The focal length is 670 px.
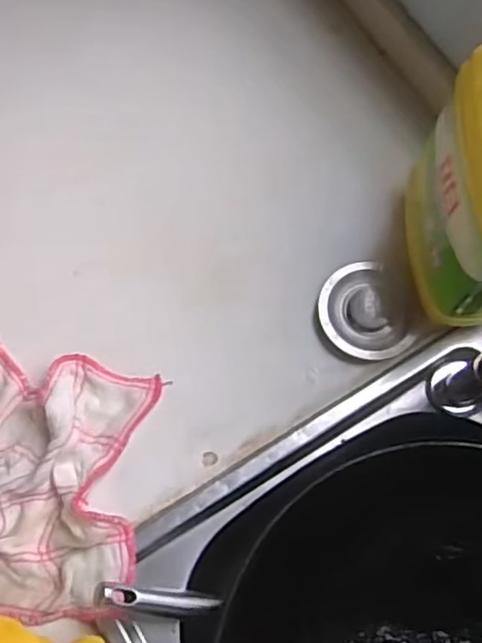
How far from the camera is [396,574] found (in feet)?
1.874

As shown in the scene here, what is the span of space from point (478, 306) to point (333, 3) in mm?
346

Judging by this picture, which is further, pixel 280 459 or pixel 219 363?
pixel 219 363

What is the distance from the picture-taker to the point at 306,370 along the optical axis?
0.554m

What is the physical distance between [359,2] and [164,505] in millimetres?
497

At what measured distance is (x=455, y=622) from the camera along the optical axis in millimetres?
556

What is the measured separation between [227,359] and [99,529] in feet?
0.580

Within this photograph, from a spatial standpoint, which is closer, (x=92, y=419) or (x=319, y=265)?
(x=92, y=419)

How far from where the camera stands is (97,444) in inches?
20.26

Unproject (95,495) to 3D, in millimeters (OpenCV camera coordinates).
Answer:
(-112, 133, 510)

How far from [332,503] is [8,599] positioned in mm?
272

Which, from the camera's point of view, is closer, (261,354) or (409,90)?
(261,354)

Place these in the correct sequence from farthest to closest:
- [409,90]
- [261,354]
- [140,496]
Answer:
[409,90] > [261,354] > [140,496]

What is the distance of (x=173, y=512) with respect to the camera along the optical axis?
50.0cm

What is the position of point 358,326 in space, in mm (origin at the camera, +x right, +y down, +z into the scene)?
(96, 4, 545)

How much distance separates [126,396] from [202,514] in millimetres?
109

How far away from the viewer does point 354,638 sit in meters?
0.558

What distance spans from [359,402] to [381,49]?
0.346m

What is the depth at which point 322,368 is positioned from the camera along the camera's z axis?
0.551 meters

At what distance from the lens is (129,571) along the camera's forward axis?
1.574 feet

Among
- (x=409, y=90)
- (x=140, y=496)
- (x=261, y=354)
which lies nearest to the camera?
(x=140, y=496)

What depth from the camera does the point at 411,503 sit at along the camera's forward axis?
57.3 centimetres

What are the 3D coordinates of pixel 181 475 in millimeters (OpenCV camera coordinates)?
(-46, 119, 515)
